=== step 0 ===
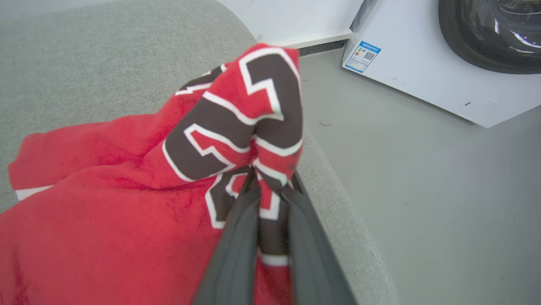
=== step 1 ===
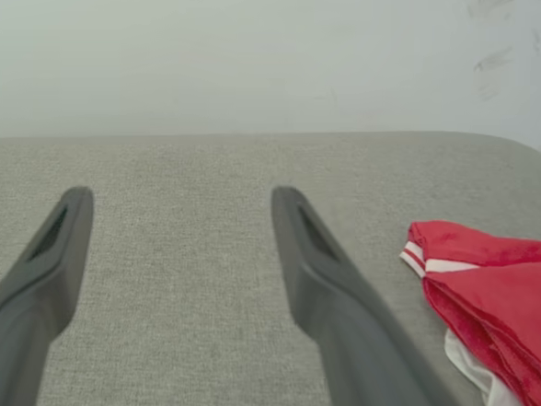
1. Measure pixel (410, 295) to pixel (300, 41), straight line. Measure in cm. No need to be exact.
42 cm.
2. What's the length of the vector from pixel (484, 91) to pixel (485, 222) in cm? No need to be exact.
37 cm.
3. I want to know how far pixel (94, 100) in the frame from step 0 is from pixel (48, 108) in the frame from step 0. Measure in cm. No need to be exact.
4 cm.
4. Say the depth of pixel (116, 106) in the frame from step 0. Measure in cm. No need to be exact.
18 cm.
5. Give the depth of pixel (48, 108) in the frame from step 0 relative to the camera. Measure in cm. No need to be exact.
17 cm.
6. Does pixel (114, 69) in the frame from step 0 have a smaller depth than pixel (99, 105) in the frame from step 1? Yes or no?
Yes.
